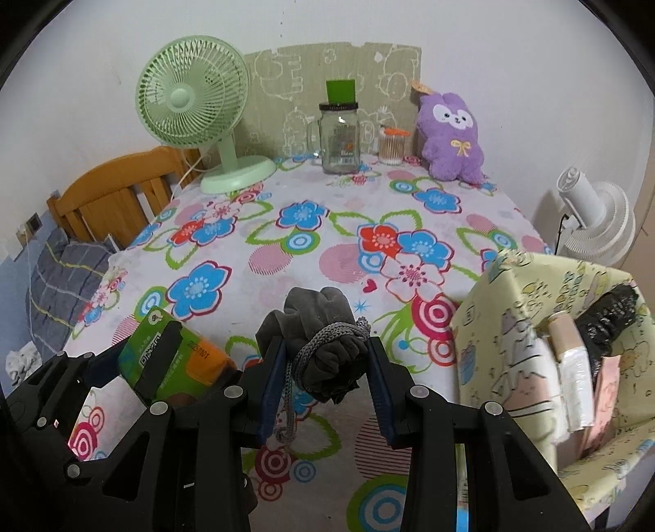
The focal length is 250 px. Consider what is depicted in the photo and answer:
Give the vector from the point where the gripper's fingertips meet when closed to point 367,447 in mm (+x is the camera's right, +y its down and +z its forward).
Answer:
(28, 80, 18)

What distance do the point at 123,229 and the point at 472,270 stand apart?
1049 mm

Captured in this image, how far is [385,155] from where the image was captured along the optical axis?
48.8 cm

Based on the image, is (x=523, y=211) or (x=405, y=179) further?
(x=523, y=211)

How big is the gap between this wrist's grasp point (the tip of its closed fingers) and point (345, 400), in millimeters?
72

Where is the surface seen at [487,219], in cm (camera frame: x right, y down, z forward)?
(25.8, -9.8, 33.3)

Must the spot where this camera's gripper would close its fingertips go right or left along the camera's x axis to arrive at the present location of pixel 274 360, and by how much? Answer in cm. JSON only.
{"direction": "left", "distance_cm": 2.2}

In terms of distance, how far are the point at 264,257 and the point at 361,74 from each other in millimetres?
467

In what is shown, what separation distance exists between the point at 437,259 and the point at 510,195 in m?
0.553

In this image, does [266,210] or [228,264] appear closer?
[228,264]

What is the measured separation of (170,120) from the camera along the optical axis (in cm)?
29.9

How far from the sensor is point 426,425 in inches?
2.38

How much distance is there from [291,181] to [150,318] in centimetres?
39.1

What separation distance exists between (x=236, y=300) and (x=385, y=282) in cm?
15.5

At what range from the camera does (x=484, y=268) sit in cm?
25.8

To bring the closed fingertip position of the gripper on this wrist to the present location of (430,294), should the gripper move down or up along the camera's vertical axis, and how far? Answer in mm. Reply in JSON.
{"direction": "up", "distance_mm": 23}

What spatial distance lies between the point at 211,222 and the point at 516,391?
424mm

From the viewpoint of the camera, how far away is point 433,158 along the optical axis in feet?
1.395

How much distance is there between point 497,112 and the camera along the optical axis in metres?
0.409

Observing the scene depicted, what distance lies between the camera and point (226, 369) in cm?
11.4

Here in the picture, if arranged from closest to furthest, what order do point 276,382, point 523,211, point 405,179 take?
point 276,382
point 405,179
point 523,211

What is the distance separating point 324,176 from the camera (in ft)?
1.510

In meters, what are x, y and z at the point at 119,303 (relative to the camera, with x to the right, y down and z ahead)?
(-0.283, 0.032, 0.260)

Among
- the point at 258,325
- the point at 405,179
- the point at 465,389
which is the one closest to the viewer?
the point at 465,389

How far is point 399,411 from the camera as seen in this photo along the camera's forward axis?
71 mm

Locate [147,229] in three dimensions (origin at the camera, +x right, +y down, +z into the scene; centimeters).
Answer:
(-34.0, -9.8, 38.9)

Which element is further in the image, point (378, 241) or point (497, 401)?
point (378, 241)
